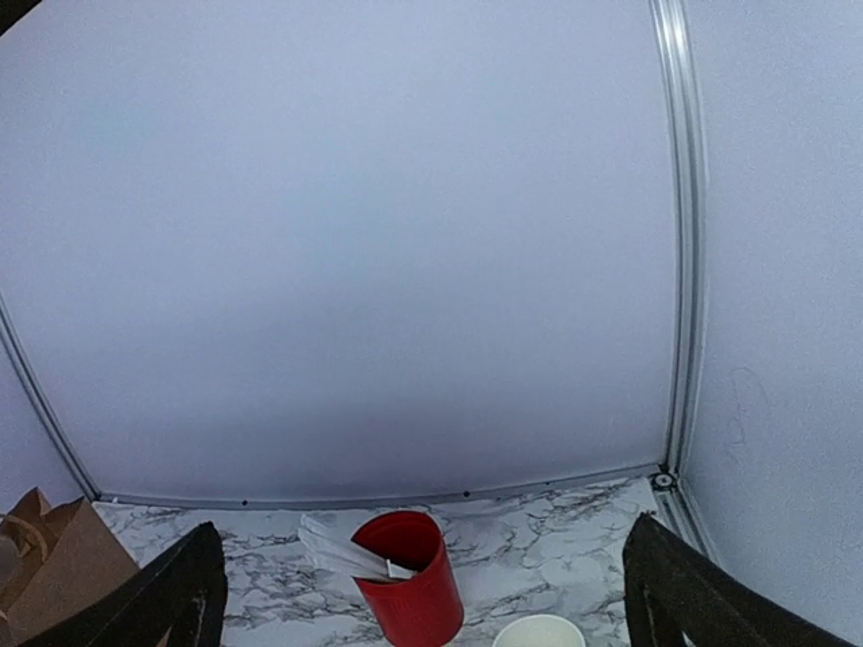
**If the brown paper bag at pixel (73,560) were slid straight up to the top edge of the photo, would it still be in the left half?**
Yes.

**If an object at the centre and the brown paper bag at pixel (73,560) were listed from left to right, would the brown paper bag at pixel (73,560) be listed before or after the centre object?**
Before.

